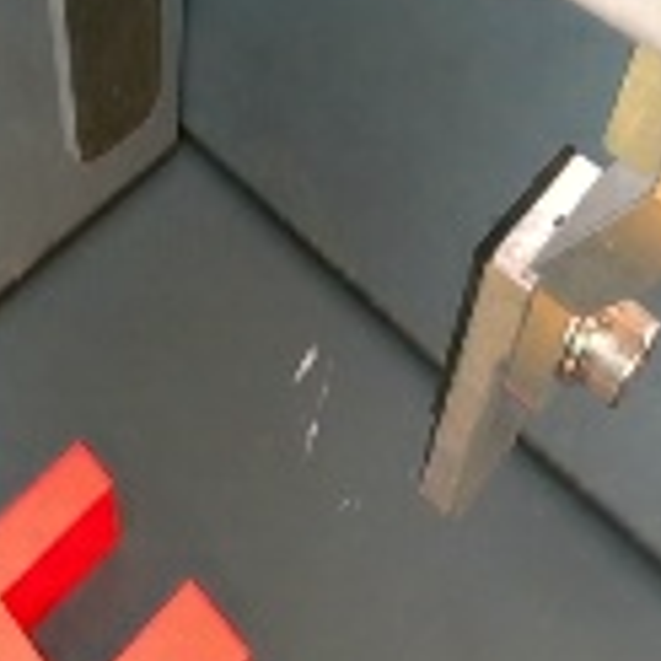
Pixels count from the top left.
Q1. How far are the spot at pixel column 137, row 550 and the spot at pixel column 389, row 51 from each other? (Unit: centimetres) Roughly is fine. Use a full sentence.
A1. The segment joining the spot at pixel column 137, row 550 and the spot at pixel column 389, row 51 has a length of 21 cm.

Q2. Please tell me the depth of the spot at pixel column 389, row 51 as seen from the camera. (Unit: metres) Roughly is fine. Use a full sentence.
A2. Measured from the camera, the spot at pixel column 389, row 51 is 0.40 m away.

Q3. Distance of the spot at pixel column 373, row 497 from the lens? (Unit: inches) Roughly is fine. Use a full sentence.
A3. Along the camera's viewing axis, the spot at pixel column 373, row 497 is 14 in out.

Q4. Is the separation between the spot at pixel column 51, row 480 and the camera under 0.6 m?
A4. yes

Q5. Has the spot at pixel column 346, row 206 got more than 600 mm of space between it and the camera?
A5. no

